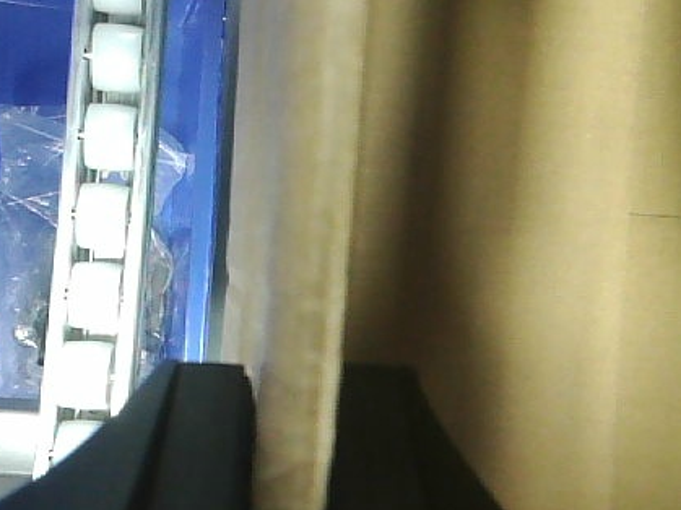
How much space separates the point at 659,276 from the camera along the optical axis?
0.346 m

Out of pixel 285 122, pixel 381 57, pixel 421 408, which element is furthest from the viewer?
pixel 381 57

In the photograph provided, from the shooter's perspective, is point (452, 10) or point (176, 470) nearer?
point (176, 470)

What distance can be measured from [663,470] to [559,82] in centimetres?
16.5

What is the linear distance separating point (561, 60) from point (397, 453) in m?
0.275

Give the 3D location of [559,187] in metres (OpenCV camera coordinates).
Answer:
(0.089, -0.028, 0.336)

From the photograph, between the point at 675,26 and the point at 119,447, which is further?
the point at 675,26

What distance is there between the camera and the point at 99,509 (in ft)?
0.255

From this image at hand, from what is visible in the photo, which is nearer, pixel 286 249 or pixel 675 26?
pixel 286 249

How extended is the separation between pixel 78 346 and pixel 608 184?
0.236 meters

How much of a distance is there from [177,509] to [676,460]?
310 millimetres

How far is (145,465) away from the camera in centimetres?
8.7

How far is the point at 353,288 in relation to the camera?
1.087ft

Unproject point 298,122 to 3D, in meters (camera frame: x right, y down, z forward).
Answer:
(-0.004, -0.014, 0.083)

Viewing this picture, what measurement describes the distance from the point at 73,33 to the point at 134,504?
13.64 inches

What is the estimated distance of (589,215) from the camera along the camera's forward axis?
0.340 meters

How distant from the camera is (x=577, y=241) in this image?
13.28 inches

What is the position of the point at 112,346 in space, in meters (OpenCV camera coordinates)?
(-0.101, 0.041, 0.349)

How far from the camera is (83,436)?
0.346 meters

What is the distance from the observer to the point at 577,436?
339mm

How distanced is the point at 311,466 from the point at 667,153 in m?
0.298

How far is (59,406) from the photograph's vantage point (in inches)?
13.79

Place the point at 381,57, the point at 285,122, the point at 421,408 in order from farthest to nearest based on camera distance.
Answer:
the point at 381,57 > the point at 421,408 > the point at 285,122
